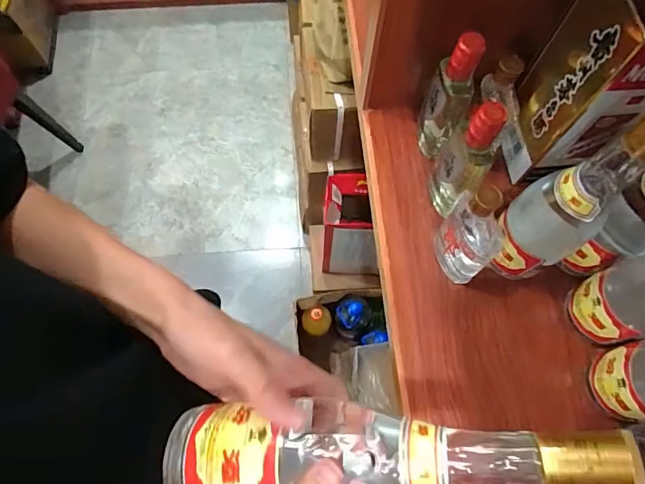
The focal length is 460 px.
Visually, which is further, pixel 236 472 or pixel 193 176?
pixel 193 176

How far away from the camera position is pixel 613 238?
1.478ft

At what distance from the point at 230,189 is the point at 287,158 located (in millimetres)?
246

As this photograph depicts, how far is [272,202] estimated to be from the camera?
67.41 inches

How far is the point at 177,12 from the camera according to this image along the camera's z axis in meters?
1.993

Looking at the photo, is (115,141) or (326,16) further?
(115,141)

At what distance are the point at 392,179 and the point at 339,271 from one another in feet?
2.791

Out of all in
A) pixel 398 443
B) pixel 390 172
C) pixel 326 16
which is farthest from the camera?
pixel 326 16

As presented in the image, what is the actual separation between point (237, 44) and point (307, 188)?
2.922ft

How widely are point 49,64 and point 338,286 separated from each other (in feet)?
4.931

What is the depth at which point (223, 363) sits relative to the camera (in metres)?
0.272

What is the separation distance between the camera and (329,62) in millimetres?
1004

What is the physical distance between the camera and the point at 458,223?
473 millimetres

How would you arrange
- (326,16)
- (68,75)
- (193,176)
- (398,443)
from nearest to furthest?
(398,443) → (326,16) → (193,176) → (68,75)

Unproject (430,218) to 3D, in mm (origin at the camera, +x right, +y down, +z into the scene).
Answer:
(129, -28, 550)

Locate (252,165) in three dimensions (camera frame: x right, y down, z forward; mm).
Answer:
(-265, -289, 1748)

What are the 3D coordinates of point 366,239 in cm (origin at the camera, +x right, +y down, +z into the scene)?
(10.7, -0.6, 112.8)

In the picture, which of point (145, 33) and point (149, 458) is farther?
point (145, 33)

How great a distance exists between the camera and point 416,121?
0.588 metres

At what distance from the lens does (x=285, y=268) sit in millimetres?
1679

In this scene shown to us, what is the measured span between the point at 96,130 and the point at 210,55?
554mm

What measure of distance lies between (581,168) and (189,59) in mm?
1895

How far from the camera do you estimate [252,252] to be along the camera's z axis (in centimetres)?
169.7
